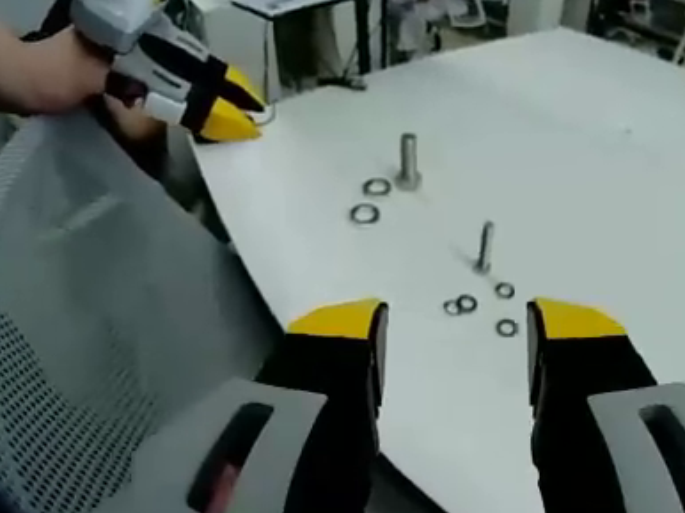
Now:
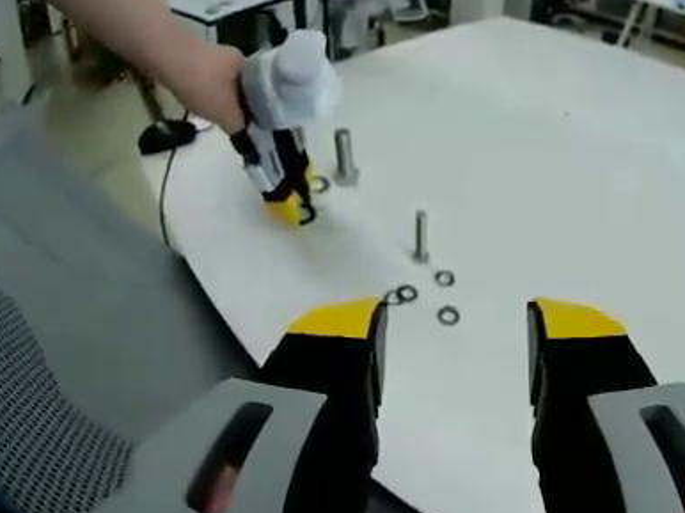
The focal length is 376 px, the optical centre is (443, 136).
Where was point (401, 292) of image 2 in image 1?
[461, 301]
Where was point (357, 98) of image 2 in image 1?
[420, 103]
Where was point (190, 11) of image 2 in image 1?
[251, 5]
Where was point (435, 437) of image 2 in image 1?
[483, 447]
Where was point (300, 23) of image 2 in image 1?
[362, 24]
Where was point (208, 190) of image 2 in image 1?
[265, 185]
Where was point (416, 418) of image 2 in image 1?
[465, 427]
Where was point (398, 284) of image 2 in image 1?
[458, 294]
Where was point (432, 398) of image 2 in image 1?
[483, 409]
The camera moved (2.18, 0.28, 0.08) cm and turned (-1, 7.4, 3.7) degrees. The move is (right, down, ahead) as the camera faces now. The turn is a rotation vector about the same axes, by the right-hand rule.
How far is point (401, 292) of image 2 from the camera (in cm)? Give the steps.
Match in image 1: (461, 301)
Lens distortion: too large to triangulate
Estimated depth: about 31.7 cm
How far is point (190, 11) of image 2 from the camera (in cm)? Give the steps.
Match in image 1: (251, 5)
Lens distortion: too large to triangulate
Estimated depth: about 62.8 cm
